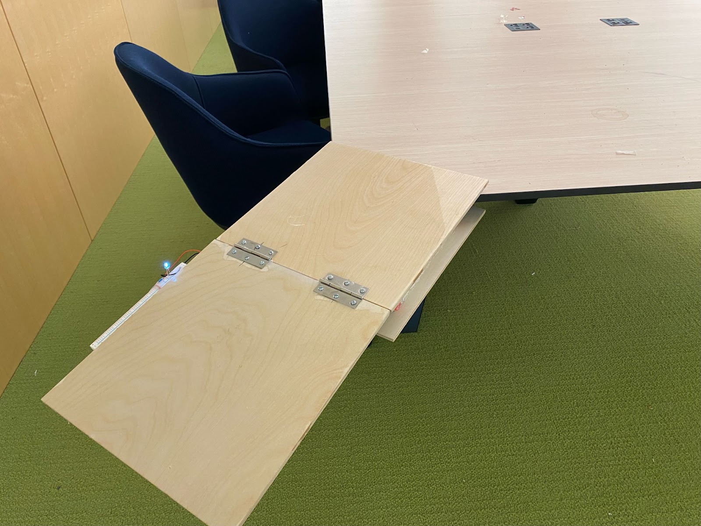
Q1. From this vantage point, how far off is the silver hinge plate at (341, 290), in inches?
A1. 32.7 in

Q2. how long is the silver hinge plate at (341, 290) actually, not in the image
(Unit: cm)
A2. 6.8 cm

